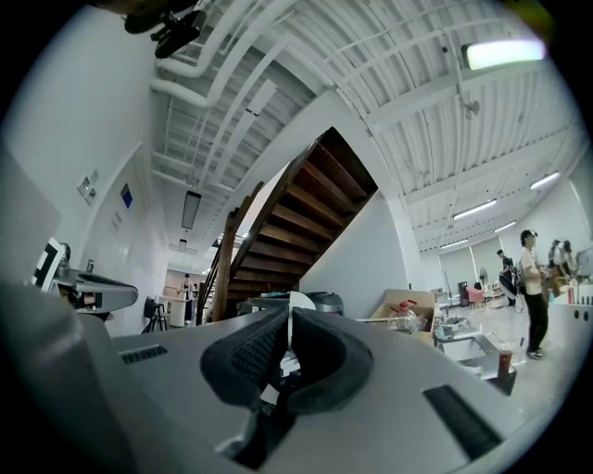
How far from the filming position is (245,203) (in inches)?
71.52

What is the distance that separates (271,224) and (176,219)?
8.543 feet

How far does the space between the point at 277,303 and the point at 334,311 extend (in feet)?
2.751

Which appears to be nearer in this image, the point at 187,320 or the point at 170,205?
the point at 170,205

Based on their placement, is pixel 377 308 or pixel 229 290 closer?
pixel 377 308

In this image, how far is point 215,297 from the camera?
5.438ft

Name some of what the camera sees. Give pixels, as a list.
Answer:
- scoop [297,304]

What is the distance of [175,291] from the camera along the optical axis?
3.615 meters

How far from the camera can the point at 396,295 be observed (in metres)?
1.351

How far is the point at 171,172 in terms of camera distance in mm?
1275

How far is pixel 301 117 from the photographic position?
0.895m

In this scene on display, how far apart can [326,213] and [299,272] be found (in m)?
1.166

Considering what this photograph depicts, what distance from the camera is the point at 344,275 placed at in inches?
77.48

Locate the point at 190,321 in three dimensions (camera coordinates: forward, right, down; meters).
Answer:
(3.180, -2.972, 2.364)

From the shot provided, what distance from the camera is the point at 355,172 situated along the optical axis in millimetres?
1642

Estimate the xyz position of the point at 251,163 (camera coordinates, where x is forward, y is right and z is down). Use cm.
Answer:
(156.2, -51.0, -95.1)

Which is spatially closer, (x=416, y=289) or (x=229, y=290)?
(x=416, y=289)

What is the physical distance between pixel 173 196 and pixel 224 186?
4.192ft
